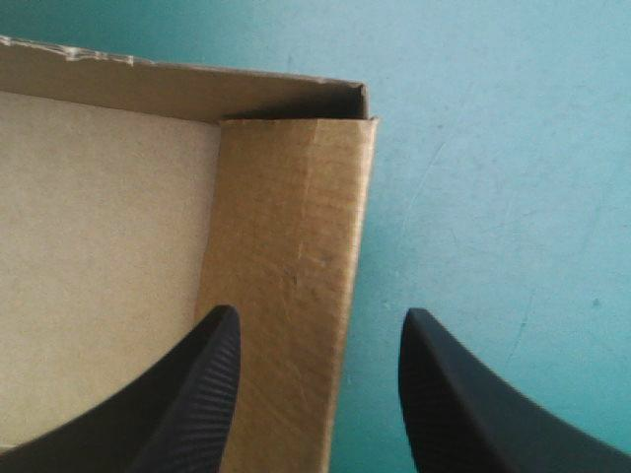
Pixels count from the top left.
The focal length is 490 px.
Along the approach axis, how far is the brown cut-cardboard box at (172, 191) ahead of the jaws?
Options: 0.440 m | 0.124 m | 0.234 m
0.124 m
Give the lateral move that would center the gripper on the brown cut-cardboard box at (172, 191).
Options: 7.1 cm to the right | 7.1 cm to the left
7.1 cm to the left
